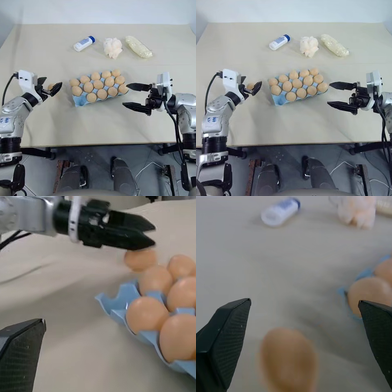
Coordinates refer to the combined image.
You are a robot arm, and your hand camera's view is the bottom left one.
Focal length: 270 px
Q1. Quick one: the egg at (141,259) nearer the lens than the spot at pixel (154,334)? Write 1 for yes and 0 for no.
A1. 0

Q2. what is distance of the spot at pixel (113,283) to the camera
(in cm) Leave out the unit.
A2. 38.9

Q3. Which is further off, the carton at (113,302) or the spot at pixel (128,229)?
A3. spot at pixel (128,229)

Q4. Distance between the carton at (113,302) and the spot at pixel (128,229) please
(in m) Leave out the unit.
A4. 0.109

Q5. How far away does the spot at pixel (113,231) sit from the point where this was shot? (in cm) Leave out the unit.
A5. 34.5

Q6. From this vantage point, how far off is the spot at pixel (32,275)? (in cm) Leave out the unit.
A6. 46.2

